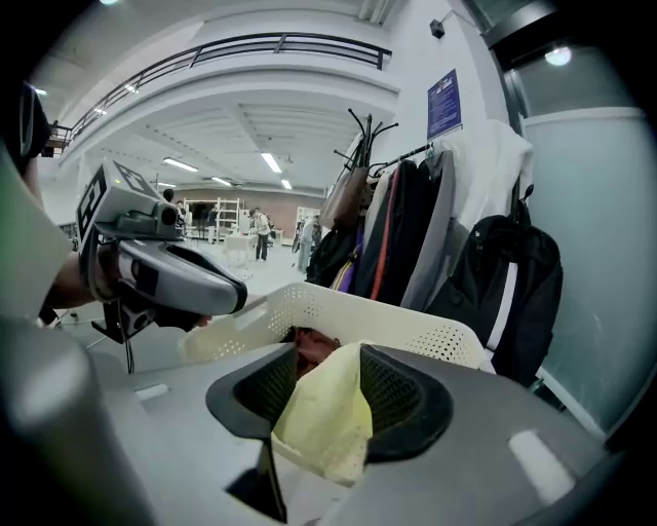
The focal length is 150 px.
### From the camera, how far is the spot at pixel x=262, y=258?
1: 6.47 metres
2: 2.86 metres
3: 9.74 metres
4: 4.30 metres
4

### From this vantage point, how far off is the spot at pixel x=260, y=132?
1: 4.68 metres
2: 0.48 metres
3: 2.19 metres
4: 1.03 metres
3

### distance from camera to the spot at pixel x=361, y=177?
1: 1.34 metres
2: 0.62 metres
2

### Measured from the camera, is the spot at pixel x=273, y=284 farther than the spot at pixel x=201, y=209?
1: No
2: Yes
1

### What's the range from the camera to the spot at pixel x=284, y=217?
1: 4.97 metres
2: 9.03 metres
1

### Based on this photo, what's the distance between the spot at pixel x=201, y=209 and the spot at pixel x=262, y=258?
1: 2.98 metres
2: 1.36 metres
1

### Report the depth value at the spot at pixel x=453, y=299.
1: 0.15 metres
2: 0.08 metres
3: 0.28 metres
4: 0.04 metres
3

